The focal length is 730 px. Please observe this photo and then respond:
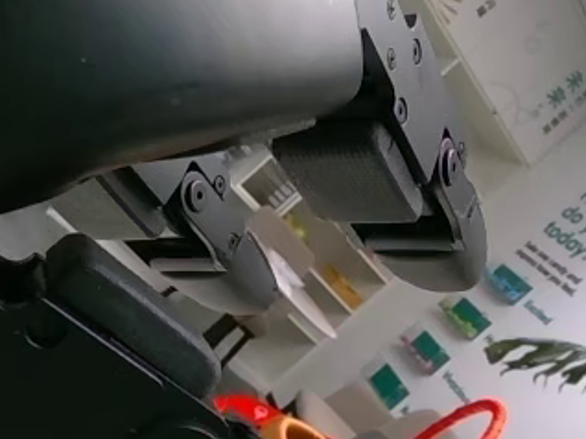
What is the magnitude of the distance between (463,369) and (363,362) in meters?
0.664

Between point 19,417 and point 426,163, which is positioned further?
point 426,163

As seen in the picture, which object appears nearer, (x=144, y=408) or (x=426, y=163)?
(x=144, y=408)

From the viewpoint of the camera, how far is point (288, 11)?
3.10 inches

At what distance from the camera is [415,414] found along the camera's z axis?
3.527 m

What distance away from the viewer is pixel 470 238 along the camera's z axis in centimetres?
16.6

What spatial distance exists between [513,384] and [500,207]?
1.204 meters

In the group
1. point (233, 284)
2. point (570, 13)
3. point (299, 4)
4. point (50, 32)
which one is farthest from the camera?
point (570, 13)

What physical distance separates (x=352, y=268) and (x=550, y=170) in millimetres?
1258

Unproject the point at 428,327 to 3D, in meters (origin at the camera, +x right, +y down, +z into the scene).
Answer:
(0.744, 0.591, 3.930)

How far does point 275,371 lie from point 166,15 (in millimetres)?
4099

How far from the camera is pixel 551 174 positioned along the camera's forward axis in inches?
160.27

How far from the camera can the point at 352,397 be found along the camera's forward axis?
3.626 m

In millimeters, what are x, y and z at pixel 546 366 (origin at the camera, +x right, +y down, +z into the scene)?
(768, 443, 2130)

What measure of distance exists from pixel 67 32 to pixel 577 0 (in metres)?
4.409

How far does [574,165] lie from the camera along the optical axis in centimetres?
399.5

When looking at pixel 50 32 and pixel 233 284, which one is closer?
pixel 50 32

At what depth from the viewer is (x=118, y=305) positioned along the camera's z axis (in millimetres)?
95

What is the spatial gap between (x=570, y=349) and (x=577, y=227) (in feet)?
5.852

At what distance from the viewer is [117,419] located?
0.286 ft

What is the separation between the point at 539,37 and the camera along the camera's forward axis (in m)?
4.020

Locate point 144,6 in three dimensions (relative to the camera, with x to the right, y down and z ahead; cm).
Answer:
(-1.2, -1.8, 6.4)

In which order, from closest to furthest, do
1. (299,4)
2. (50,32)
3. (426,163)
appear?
(50,32) < (299,4) < (426,163)
